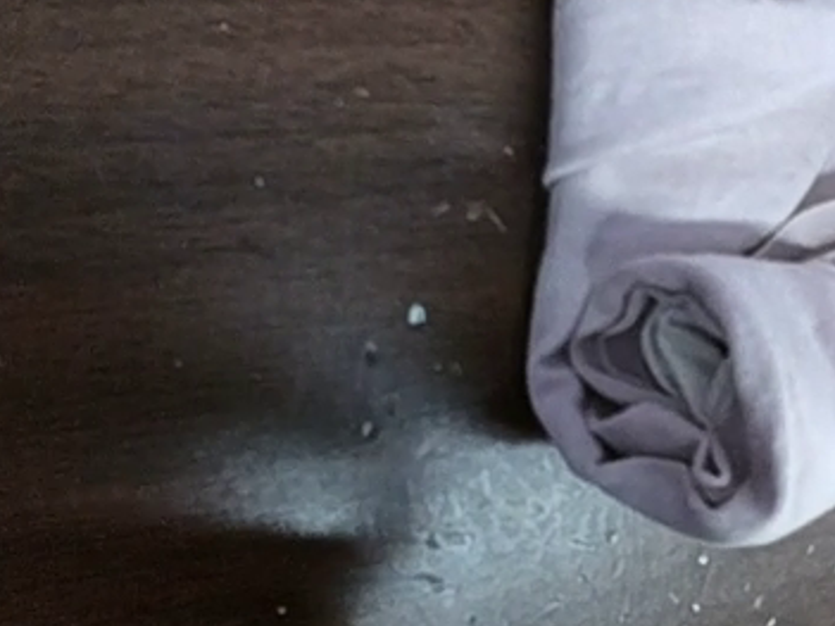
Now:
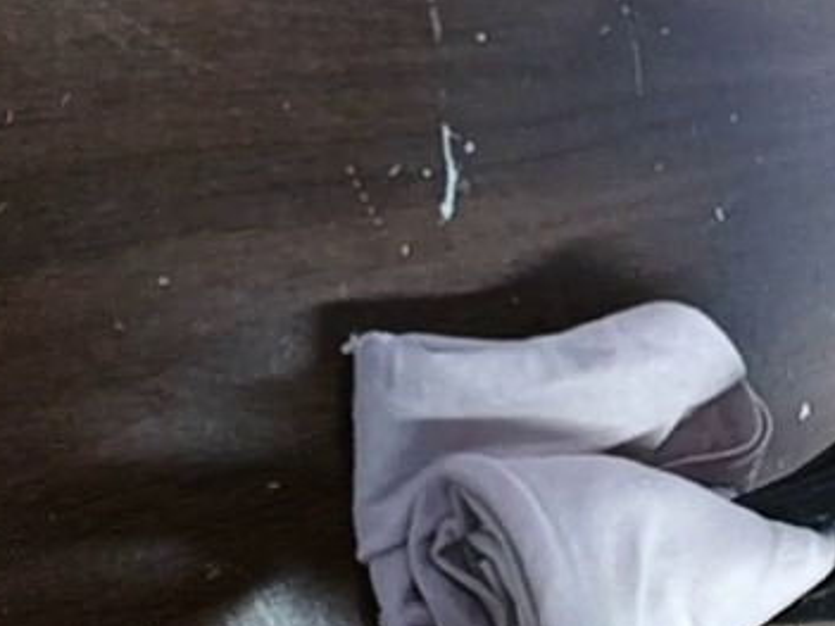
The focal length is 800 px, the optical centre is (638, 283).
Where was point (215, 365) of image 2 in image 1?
[518, 19]
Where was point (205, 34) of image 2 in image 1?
out of view
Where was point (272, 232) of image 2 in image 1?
out of view
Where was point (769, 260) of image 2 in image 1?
out of view
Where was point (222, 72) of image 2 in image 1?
out of view
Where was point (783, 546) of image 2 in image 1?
moved
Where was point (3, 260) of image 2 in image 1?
out of view
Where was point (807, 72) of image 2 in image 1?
out of view
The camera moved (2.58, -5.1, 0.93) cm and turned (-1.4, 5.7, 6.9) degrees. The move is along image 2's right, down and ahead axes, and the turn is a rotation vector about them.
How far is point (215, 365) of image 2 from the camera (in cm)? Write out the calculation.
In image 1: (518, 19)
Lens distortion: too large to triangulate
Depth ≈ 10.2 cm
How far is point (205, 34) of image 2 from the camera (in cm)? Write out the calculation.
In image 1: out of view, so can't triangulate
Depth ≈ 10.0 cm
